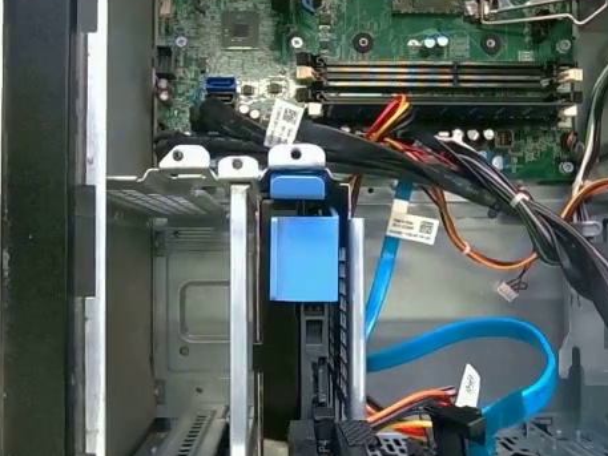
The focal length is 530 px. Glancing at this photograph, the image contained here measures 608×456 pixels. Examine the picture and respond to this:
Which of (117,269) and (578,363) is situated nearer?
(117,269)

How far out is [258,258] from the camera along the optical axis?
16.9cm

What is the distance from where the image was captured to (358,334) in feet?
0.56

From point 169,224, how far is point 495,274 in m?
0.20

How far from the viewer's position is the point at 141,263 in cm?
28.2

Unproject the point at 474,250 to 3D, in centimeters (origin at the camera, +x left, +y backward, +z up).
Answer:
(-9.7, -30.3, -1.3)

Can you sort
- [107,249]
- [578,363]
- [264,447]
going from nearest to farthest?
[264,447]
[107,249]
[578,363]

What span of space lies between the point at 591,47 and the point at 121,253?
0.979 feet

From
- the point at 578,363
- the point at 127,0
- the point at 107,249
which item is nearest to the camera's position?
the point at 107,249

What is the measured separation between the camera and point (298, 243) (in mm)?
164

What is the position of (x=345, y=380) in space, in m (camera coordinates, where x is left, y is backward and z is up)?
(-0.013, -0.171, -0.050)

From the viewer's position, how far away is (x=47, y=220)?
142mm

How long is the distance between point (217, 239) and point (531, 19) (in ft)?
0.72

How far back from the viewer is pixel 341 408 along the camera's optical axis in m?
0.17

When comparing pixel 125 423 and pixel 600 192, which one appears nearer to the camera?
pixel 125 423

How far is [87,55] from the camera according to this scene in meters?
0.15

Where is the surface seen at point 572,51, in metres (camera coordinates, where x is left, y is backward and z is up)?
(-0.159, -0.316, 0.105)

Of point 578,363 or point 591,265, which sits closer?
point 591,265

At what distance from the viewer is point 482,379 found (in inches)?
12.61

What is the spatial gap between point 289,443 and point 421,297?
192 millimetres

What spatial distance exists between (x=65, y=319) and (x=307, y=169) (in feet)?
0.27

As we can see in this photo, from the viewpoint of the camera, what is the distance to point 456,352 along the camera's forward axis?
1.051 ft

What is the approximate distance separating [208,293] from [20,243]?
17.6 centimetres
